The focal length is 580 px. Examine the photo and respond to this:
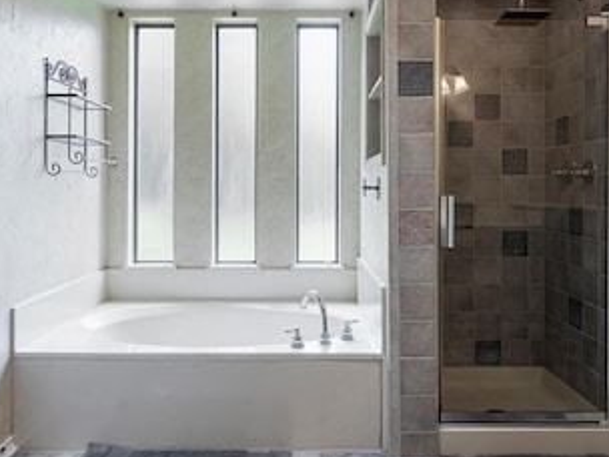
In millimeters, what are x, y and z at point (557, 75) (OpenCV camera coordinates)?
(1185, -725, 2730)

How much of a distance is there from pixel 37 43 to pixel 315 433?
6.80 ft

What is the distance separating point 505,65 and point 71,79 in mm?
2120

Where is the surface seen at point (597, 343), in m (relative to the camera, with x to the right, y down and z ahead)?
(1.26, 0.49, 2.59)

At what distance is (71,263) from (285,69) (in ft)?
5.51

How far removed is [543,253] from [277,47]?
75.7 inches

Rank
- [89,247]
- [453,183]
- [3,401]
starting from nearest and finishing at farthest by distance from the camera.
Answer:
[3,401]
[453,183]
[89,247]

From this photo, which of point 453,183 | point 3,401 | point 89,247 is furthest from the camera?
point 89,247

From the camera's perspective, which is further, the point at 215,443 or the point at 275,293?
the point at 275,293

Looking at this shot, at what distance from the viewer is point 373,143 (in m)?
3.03

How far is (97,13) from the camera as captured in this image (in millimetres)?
3272

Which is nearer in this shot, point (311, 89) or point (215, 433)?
point (215, 433)

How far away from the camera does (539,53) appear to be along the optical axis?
2757mm

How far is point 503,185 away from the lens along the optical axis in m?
2.84

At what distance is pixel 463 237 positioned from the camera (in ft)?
9.21

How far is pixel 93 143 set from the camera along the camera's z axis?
318 cm

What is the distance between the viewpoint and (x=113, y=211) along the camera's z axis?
3558mm

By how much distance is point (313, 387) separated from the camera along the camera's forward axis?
8.02 feet

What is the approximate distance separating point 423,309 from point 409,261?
202mm

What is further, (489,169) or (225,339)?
(225,339)

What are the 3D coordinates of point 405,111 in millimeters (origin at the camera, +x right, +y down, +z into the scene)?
(405, -477, 2336)

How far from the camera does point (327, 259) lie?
3.65m

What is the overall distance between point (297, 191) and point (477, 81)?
129 centimetres
